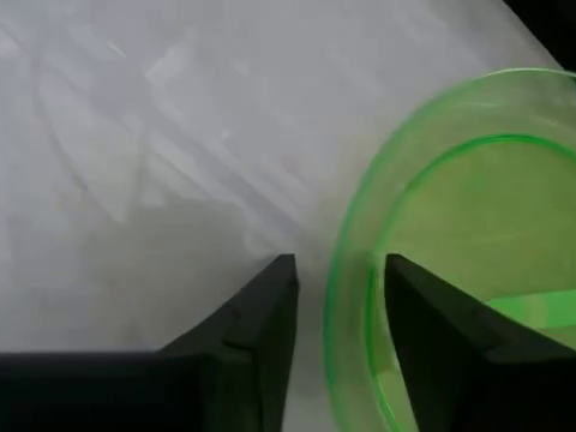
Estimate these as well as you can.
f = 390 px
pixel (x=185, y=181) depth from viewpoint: 0.102 m.
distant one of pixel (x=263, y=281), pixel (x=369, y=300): Pixel (x=369, y=300).
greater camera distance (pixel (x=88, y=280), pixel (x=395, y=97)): Pixel (x=395, y=97).
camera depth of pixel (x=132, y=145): 0.100 m.
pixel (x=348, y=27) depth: 0.117 m.
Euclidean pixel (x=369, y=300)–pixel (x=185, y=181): 0.061 m.
